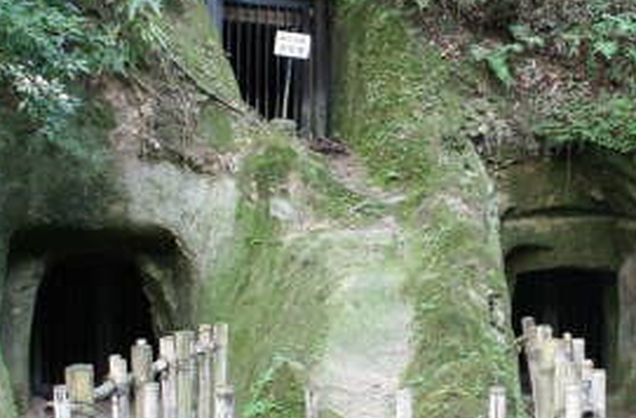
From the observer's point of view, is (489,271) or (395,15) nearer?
(489,271)

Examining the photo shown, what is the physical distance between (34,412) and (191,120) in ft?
11.4

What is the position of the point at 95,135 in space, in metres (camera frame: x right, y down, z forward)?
(-2.15, -0.71, 11.28)

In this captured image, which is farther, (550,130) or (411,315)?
(550,130)

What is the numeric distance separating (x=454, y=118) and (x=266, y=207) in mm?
2466

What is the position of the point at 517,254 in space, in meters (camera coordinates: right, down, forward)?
(2.41, 0.55, 13.48)

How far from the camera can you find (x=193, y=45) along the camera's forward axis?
12099 millimetres

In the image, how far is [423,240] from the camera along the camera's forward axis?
1006 centimetres

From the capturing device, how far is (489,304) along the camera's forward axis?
30.5 ft

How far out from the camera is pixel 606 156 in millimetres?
12444

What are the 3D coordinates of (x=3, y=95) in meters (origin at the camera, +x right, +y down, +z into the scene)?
(-2.86, -1.03, 10.74)

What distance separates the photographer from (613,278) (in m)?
14.1

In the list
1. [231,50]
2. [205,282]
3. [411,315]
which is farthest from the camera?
[231,50]

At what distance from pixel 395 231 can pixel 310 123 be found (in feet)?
11.7

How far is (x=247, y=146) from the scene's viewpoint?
1147cm

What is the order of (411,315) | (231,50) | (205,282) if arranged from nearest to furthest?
(411,315), (205,282), (231,50)

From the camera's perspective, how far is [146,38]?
11.4 meters

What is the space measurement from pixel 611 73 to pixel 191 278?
5.21 meters

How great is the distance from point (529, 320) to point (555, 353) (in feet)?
6.35

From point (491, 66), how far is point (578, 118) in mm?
1135

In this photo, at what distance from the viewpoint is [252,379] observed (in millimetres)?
8938

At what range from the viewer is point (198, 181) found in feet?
37.3
